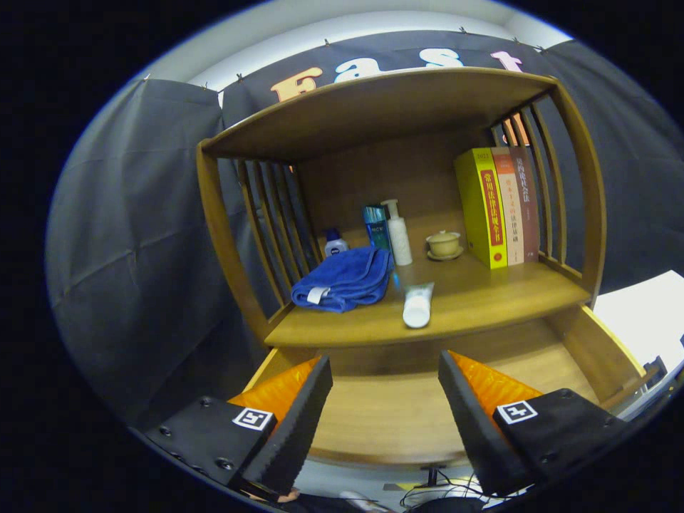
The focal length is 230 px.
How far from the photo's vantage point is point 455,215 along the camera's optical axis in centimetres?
53.0

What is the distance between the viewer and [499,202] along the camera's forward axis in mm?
349

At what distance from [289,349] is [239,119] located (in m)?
1.222

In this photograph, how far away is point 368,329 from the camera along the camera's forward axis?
31.7cm

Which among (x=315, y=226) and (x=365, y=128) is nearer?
(x=365, y=128)

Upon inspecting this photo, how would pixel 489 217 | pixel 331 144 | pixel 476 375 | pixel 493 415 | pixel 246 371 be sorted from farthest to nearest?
pixel 246 371 → pixel 331 144 → pixel 489 217 → pixel 476 375 → pixel 493 415

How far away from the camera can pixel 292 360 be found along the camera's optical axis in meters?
0.381

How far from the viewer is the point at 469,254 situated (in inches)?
19.49

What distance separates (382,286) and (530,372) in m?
0.309

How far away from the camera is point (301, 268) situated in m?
0.542

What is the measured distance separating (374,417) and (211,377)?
24.78 inches

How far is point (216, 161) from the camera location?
0.333 m

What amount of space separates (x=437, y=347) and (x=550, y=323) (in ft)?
0.770

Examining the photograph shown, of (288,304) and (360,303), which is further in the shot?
(288,304)

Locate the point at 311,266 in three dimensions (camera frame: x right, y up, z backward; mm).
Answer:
(-78, -27, -593)

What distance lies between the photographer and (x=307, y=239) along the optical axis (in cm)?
60.9

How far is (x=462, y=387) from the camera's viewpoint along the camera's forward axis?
83 mm

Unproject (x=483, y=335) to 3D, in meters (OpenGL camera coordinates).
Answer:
(0.262, -0.172, -0.358)

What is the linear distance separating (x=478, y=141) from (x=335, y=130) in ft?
1.193

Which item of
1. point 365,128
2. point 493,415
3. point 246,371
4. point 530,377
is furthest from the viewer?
point 246,371

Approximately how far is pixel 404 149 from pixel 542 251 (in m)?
0.427

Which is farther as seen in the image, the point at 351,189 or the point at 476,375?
the point at 351,189

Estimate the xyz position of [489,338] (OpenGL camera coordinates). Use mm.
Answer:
(267, -176, -342)
